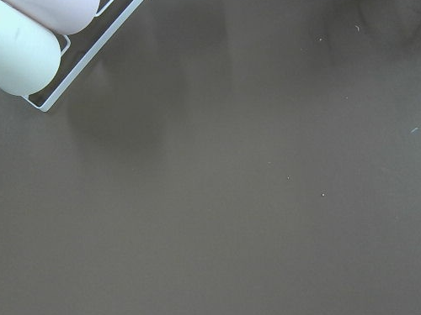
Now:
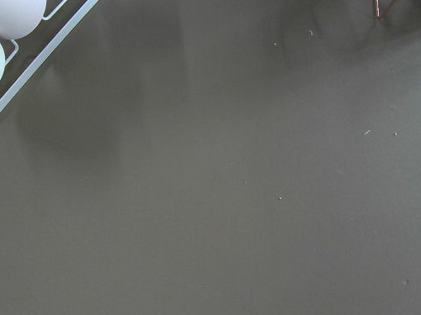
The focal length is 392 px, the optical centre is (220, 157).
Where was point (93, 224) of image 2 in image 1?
[138, 214]
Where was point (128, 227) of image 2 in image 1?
[171, 218]
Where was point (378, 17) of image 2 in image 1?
out of view
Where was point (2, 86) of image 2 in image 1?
[56, 79]
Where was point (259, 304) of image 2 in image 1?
[300, 299]
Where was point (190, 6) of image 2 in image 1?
[236, 2]
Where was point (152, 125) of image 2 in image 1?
[197, 119]
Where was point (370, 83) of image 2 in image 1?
[419, 80]
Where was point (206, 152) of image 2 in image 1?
[249, 147]
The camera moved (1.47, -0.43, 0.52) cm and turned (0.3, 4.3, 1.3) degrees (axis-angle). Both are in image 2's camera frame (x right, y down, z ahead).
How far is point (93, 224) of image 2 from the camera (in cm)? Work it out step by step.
Same point in image 1: (138, 214)
Lens distortion: small
With the camera's turn undone = (138, 214) rotated by (-0.3, -4.3, -1.3) degrees = (108, 219)
Parallax in x = 108 - 93 = 15 px
Pixels from centre = 108 - 220 = -112 px
Depth = (focal length × move right - pixels from centre × move ahead) / parallax = (392 × 1.47 - (-112) × 0.52) / 15 = (576.24 - (-58.24)) / 15 = 634.48 / 15 = 42.3 cm
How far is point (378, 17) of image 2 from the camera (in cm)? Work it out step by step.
Same point in image 1: out of view, so can't triangulate
Depth ≈ 47.6 cm
